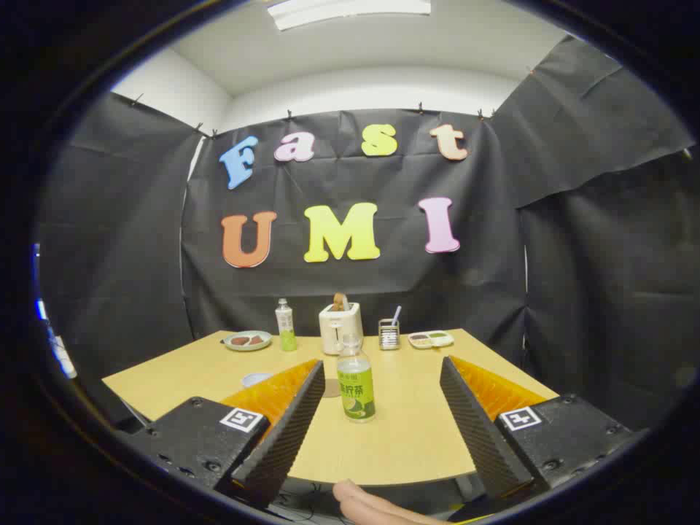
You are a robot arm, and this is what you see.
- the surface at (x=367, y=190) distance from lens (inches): 43.2
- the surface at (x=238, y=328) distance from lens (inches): 42.1
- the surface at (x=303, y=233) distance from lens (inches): 43.2
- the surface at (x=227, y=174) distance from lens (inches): 45.9
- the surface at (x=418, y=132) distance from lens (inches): 42.9
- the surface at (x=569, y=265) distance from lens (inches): 24.3
